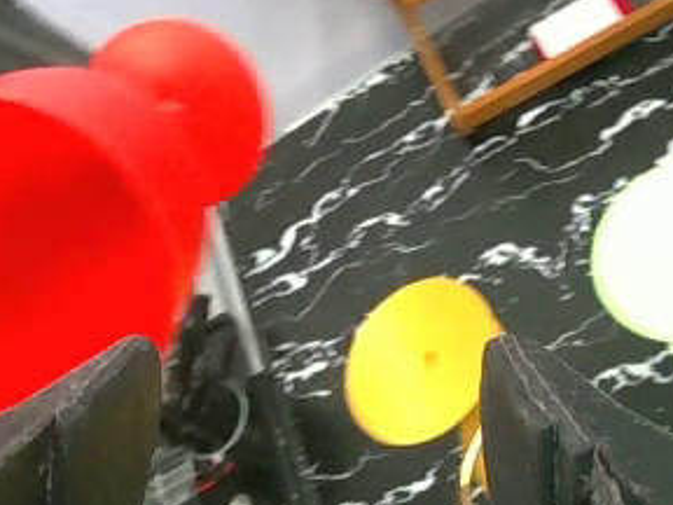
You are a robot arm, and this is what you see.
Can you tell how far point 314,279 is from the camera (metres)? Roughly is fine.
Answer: 0.78 metres
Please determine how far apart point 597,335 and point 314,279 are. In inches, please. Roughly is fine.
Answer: 10 inches
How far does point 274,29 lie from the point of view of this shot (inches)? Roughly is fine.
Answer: 33 inches
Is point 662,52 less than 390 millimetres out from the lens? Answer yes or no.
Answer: No
